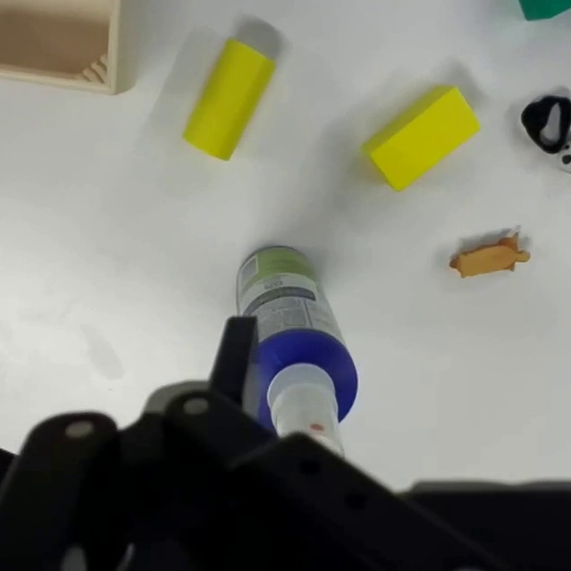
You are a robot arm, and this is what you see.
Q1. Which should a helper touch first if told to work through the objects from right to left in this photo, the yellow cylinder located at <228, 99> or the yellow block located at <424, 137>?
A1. The yellow block.

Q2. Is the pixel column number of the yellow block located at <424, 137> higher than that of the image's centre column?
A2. Yes.

